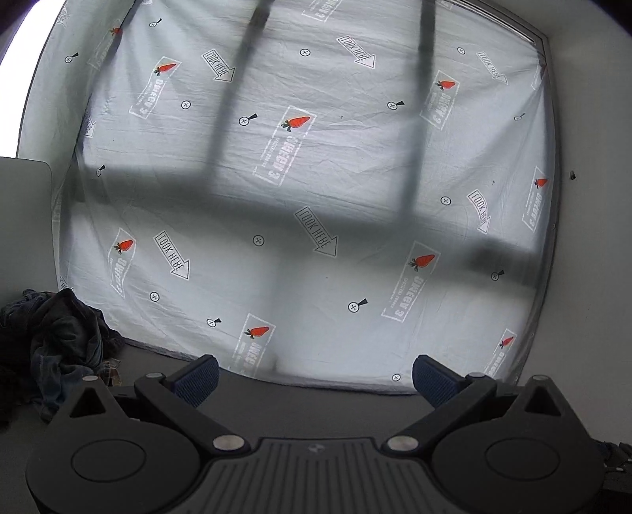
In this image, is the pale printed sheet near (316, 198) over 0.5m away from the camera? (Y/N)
Y

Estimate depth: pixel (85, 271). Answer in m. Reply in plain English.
Approximately 0.73m.

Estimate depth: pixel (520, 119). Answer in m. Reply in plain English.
0.69m, roughly.

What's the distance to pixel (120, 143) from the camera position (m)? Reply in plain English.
It's roughly 0.66m from the lens.

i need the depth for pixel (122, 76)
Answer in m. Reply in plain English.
It's 0.61m away.

